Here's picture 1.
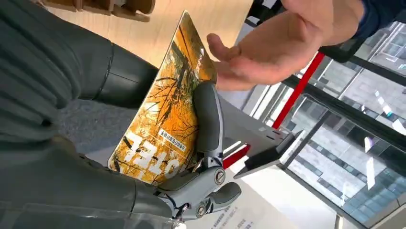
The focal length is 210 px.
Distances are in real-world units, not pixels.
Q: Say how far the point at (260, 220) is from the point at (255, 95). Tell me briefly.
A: About 1.91 m.
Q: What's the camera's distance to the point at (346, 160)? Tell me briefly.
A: 3.06 m.
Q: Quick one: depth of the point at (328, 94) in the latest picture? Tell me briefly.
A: Close to 2.97 m.
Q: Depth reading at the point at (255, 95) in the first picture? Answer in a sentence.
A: It's about 3.29 m away.
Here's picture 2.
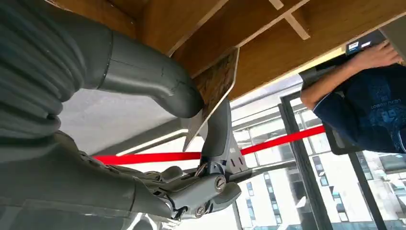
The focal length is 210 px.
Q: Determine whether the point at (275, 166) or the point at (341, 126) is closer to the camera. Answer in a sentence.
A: That would be the point at (341, 126).
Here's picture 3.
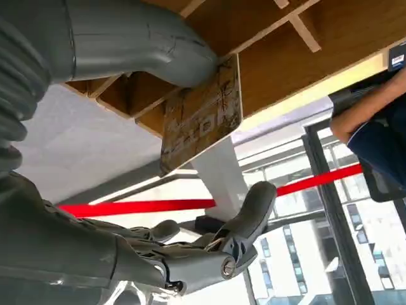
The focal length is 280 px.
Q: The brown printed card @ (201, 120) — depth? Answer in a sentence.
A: I'd estimate 0.12 m.
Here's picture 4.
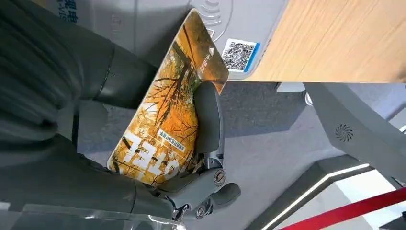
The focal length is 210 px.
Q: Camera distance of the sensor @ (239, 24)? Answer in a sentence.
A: I'd say 0.13 m.
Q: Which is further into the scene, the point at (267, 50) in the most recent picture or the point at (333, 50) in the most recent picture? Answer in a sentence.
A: The point at (333, 50) in the most recent picture lies farther out.
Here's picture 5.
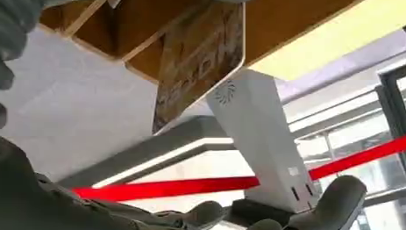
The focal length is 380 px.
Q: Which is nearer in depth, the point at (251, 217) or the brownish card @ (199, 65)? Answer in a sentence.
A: The brownish card @ (199, 65) is nearer.
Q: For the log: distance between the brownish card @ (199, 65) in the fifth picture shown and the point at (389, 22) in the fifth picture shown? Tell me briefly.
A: Just about 0.45 m.
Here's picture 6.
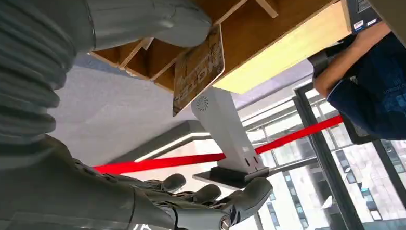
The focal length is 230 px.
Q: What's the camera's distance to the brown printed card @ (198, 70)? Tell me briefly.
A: Close to 0.14 m.
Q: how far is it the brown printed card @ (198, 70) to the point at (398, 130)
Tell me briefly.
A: Somewhere around 0.90 m.
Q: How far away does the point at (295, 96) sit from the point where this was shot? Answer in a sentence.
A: I'd say 3.27 m.
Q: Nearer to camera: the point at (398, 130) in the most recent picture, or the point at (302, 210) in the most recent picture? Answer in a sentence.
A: Pretty sure it's the point at (398, 130) in the most recent picture.
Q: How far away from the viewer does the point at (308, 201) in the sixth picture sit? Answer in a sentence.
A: The point at (308, 201) in the sixth picture sits about 3.21 m away.
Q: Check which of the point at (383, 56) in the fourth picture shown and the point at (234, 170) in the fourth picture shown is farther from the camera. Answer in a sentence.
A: The point at (234, 170) in the fourth picture shown is the farther one.
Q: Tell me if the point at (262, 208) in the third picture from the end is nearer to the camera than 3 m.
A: No
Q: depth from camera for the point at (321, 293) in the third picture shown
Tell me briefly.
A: Looks like 3.21 m.
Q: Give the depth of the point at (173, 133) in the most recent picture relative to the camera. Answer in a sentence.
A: I'd estimate 3.56 m.
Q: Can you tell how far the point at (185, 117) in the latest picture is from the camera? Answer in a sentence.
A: The camera is 3.42 m from the point at (185, 117) in the latest picture.
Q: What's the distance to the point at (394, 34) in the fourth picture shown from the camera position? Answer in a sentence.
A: That's 0.23 m.
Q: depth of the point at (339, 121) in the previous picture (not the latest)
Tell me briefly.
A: Close to 3.30 m.
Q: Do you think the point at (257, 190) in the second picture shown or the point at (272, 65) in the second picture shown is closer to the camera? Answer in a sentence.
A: The point at (272, 65) in the second picture shown is closer.
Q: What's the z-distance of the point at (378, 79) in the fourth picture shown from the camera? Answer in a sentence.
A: I'd estimate 0.29 m.
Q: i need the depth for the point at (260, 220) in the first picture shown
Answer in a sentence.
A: I'd estimate 3.06 m.
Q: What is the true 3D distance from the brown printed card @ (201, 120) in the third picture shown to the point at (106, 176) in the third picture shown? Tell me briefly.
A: Best guess: 3.95 m.
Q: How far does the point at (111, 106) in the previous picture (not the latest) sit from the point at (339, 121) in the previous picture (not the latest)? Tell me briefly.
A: 1.94 m or so.
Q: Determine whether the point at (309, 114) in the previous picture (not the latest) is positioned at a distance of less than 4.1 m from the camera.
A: Yes
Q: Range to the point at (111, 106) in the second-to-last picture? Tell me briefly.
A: About 3.05 m from the camera.
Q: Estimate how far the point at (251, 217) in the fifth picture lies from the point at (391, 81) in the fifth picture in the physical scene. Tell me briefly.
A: Estimated: 2.52 m.
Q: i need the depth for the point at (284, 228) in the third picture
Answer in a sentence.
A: It's roughly 3.46 m from the lens.
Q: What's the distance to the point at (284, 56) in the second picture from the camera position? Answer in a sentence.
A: It's 0.12 m away.
